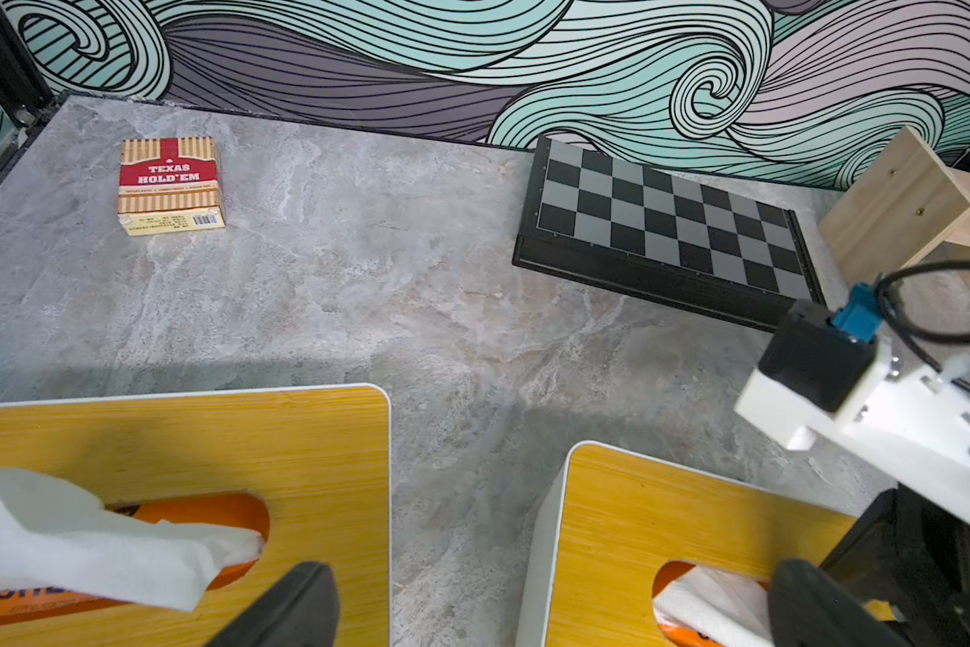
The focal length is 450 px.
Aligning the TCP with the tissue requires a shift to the right.
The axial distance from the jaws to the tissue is 0.084 m.
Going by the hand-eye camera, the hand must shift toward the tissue down.
